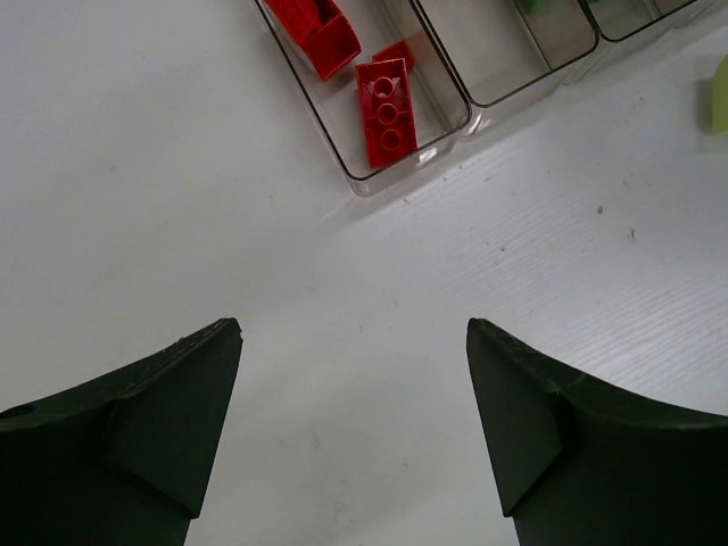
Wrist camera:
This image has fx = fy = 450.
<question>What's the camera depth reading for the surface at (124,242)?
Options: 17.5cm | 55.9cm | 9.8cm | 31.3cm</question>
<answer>31.3cm</answer>
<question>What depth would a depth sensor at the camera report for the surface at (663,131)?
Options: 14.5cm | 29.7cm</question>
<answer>29.7cm</answer>
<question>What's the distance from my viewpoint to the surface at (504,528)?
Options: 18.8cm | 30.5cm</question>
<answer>30.5cm</answer>
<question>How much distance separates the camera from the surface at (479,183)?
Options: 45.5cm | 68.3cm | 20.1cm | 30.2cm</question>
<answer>30.2cm</answer>
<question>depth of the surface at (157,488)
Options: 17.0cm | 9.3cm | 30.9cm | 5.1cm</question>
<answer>9.3cm</answer>
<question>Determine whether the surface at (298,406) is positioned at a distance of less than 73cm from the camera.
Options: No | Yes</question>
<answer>Yes</answer>
